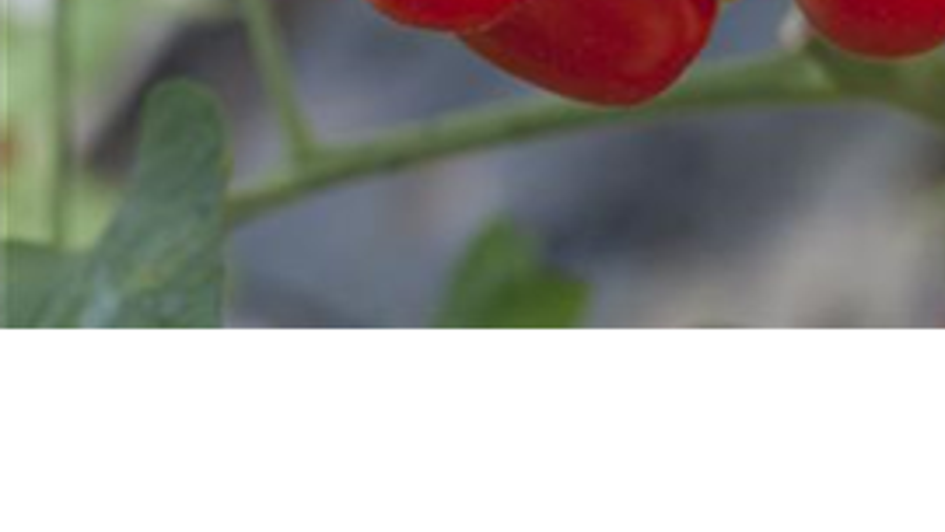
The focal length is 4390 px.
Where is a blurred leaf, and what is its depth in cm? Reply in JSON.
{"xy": [159, 225], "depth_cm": 61.7}
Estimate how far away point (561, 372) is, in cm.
62.2
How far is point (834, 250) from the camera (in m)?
0.833
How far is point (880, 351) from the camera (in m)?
0.620
